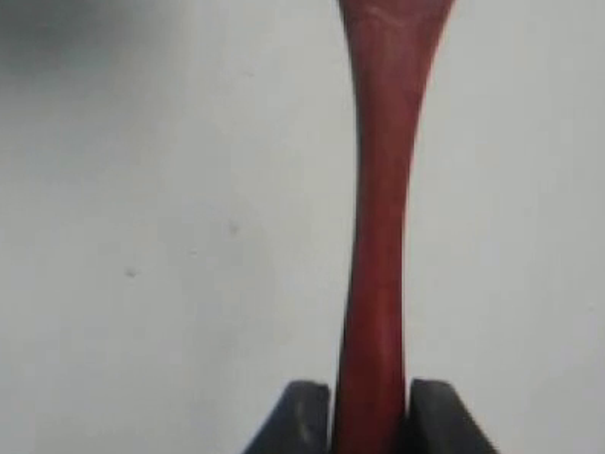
the spot at pixel (430, 211) vs the spot at pixel (45, 350) closest	The spot at pixel (45, 350)
the spot at pixel (89, 375) distance from lens	268 mm
the spot at pixel (384, 194) depth value	101 mm
farther target (the spot at pixel (145, 98), the spot at pixel (448, 260))	The spot at pixel (448, 260)
the spot at pixel (254, 51) depth estimate	249 mm
estimated 3D distance, the spot at pixel (145, 98) to the spot at pixel (430, 211)	139 mm
